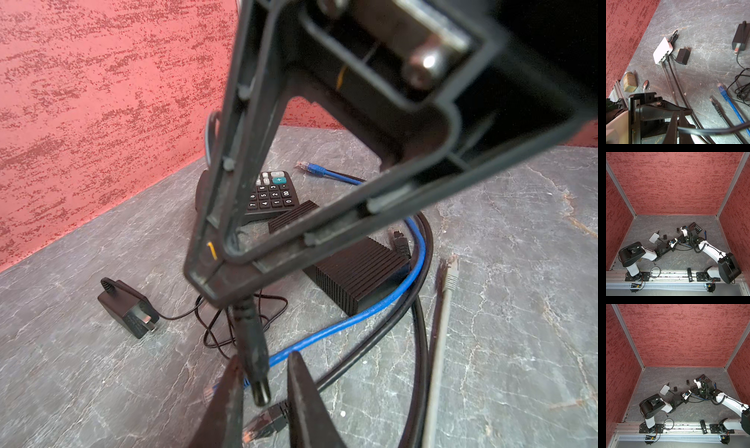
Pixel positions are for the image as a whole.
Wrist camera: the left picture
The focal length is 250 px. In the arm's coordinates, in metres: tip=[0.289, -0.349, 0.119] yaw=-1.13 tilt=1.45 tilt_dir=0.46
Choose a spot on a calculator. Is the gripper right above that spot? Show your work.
Calculator: at (271, 193)
Going straight down, the gripper lands at: (263, 368)
Error right in the picture ≈ 0.001 m
Error up in the picture ≈ 0.283 m
Picture right, in the arm's axes = (cos(yaw), sin(yaw)) = (cos(-1.13), sin(-1.13)) = (0.427, -0.904)
Picture up, in the arm's axes = (-sin(yaw), cos(yaw)) = (0.904, 0.427)
Move = error right × picture right + error up × picture up = 0.001 × (0.427, -0.904) + 0.283 × (0.904, 0.427) = (0.256, 0.120) m
Goal = tip + move = (0.289, -0.349) + (0.256, 0.120) = (0.545, -0.229) m
Length of the move = √(0.256² + 0.120²) = 0.283 m
Lined up (within 0.02 m)? 0.283 ≥ 0.02, so no
